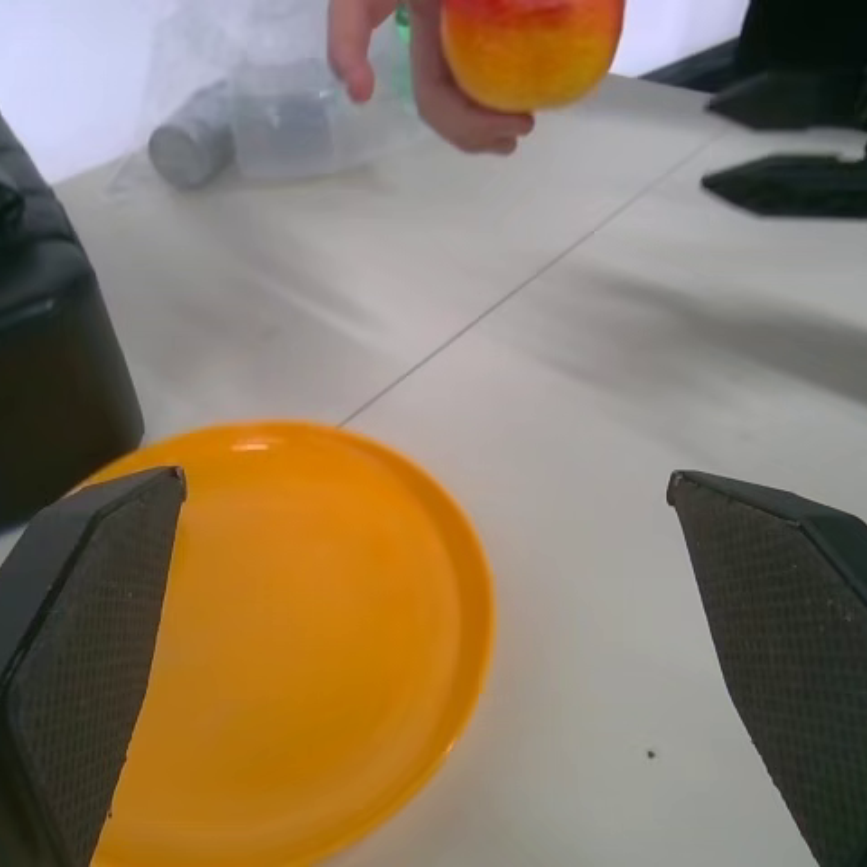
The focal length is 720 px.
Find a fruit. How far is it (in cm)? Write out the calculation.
Pixel: (521, 55)
Edges: (447, 55), (613, 55)
Apparent size = 613 − 447 = 166 px
Real size ≈ 6.0 cm
Depth = focal length × real size / apparent size = 720 × 6.0 / 166 = 26.0 cm
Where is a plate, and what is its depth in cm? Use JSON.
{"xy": [324, 640], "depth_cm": 27.9}
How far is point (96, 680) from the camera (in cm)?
7.1
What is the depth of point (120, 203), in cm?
57.9
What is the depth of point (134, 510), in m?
0.09
